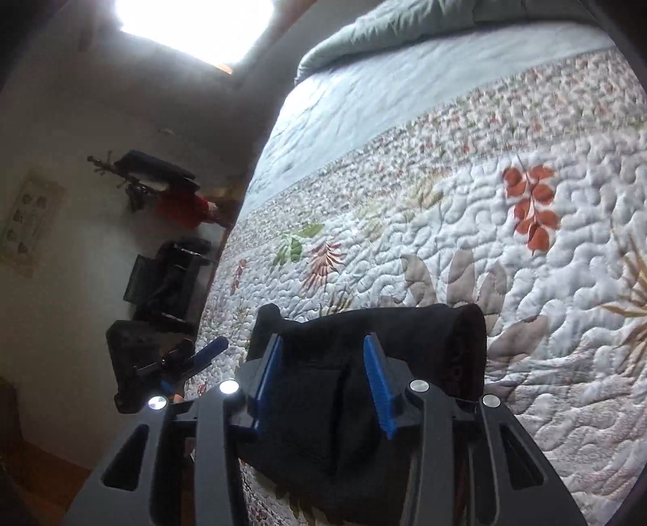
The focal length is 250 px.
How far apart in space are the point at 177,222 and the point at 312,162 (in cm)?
196.5

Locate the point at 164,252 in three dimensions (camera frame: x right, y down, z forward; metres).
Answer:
(-1.244, -0.183, 1.653)

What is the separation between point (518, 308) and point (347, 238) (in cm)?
22.7

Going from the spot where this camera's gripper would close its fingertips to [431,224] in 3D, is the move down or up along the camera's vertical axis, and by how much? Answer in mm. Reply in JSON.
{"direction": "up", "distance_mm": 86}

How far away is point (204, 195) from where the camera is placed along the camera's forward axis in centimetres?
205.1

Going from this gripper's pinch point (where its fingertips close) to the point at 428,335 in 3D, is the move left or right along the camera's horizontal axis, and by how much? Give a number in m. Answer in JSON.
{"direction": "right", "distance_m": 0.058}

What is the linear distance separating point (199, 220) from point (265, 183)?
62.71 inches

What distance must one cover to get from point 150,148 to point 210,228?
1100 millimetres

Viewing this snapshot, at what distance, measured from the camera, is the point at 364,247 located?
28.8 cm

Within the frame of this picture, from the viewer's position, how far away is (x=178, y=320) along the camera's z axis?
1609mm

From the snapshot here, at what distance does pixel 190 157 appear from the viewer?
2061 mm

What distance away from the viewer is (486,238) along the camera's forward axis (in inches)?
6.75

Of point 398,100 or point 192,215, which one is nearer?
point 398,100

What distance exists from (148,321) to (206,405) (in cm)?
200.8

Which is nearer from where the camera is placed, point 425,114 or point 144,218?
point 425,114

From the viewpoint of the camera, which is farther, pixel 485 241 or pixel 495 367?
pixel 485 241

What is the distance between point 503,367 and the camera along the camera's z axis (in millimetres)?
126

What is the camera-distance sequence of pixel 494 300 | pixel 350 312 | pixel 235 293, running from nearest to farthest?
pixel 494 300, pixel 350 312, pixel 235 293

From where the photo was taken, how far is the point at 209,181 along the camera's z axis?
7.262 feet

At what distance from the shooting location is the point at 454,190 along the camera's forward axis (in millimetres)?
215

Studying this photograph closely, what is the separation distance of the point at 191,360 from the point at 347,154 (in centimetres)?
42.5

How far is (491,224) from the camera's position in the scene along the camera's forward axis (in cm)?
17.1

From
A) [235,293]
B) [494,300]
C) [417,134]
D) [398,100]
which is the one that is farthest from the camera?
[235,293]

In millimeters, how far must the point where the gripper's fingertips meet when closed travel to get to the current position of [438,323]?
65

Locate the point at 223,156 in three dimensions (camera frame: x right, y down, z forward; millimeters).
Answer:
(-1068, -1277, 2284)

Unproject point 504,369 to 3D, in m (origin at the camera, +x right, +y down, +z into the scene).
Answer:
(0.122, 0.063, 0.125)

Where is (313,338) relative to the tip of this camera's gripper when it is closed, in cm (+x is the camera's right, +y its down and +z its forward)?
(-1.0, 1.9, 8.5)
